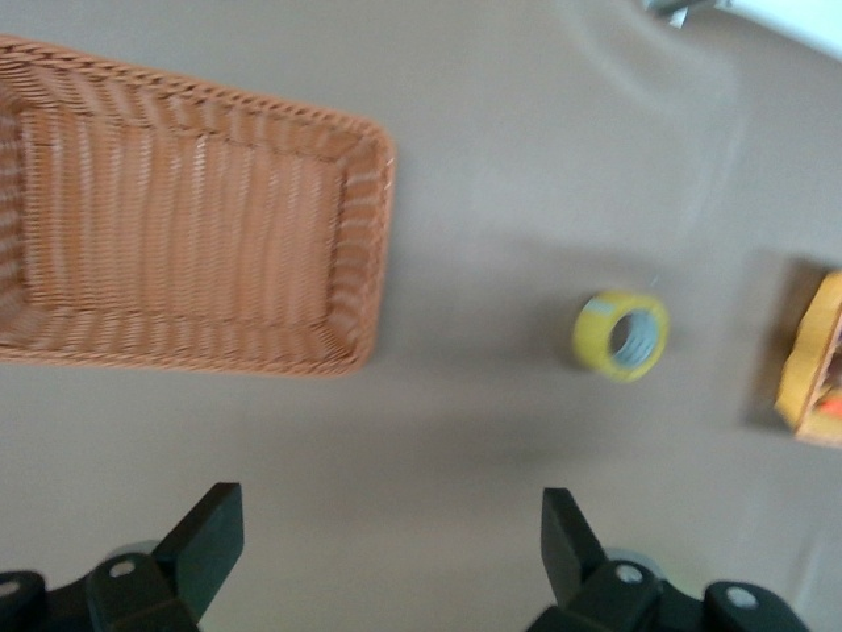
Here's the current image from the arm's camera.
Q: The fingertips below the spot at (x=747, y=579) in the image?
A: No.
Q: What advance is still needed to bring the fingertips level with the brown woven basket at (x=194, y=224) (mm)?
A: Around 335 mm to go.
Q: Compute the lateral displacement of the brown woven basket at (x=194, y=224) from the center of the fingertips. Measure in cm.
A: Maybe 21.2 cm left.
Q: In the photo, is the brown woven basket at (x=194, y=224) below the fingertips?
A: No.
